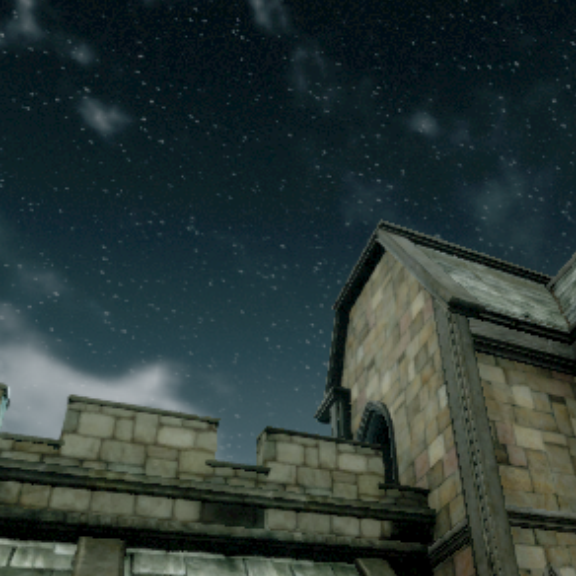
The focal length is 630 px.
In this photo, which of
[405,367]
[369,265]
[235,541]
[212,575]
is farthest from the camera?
[369,265]

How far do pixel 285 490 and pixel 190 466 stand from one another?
1539 millimetres

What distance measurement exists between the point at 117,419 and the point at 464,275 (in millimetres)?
8113

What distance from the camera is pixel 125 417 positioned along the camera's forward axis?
10418 mm

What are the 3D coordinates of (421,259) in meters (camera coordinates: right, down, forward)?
(2.97, -0.60, 13.92)

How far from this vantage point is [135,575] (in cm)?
850

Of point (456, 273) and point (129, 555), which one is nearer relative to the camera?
point (129, 555)

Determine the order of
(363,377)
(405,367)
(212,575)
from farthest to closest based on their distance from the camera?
1. (363,377)
2. (405,367)
3. (212,575)

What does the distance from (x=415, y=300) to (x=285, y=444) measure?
483 centimetres

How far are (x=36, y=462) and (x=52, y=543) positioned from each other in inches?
45.0

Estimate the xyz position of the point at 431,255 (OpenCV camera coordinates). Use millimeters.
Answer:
(3534, -770, 15437)

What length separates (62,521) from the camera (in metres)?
9.01

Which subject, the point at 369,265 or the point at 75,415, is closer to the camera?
the point at 75,415

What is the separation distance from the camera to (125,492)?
9493 mm

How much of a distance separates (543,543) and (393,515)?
8.73 feet

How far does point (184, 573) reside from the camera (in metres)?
8.72

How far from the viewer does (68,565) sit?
847cm

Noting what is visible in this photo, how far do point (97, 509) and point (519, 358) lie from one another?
7715mm

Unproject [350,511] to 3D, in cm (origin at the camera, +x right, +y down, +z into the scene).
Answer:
(103, 378, 1024)

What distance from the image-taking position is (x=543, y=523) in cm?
906

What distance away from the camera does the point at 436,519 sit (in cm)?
1052

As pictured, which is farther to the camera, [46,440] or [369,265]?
[369,265]

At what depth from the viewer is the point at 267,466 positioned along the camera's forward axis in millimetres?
10516
